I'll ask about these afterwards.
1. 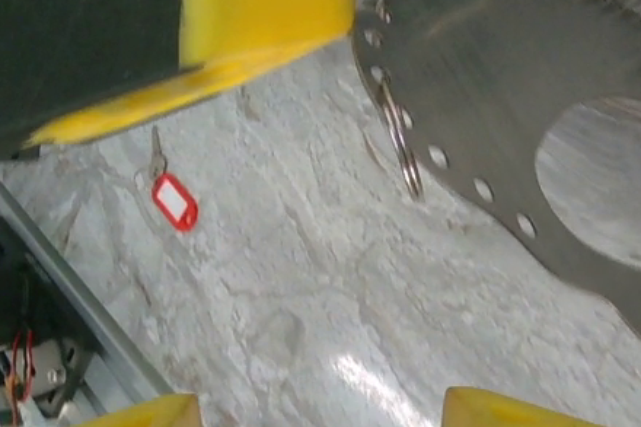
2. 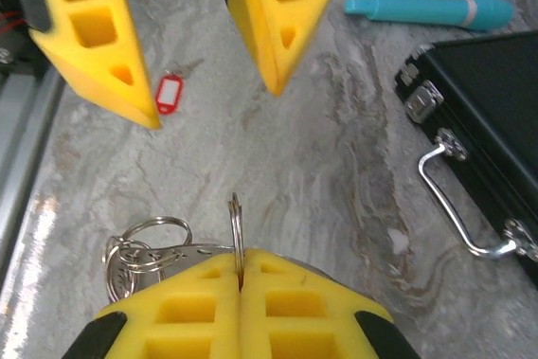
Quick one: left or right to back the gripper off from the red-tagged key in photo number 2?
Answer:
right
